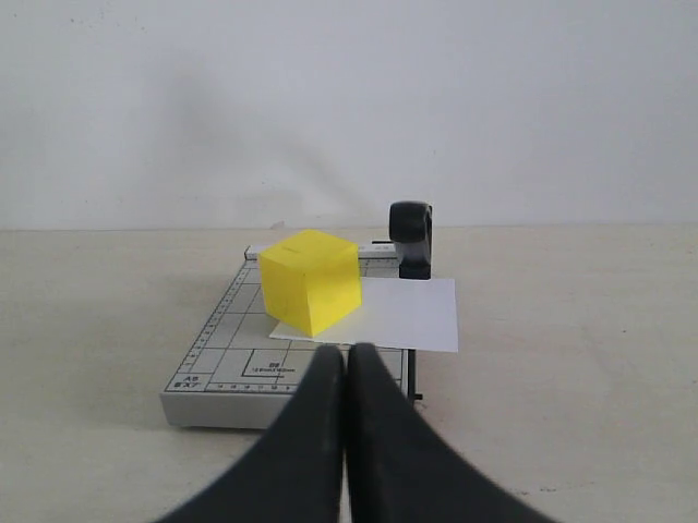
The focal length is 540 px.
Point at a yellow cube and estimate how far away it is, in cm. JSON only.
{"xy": [309, 271], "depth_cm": 41.0}
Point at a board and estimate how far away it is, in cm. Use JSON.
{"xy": [236, 378], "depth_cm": 39.4}
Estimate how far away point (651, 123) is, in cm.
60.0
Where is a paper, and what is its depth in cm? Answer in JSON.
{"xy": [404, 313], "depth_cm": 45.0}
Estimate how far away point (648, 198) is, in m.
0.639
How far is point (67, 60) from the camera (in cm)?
66.5
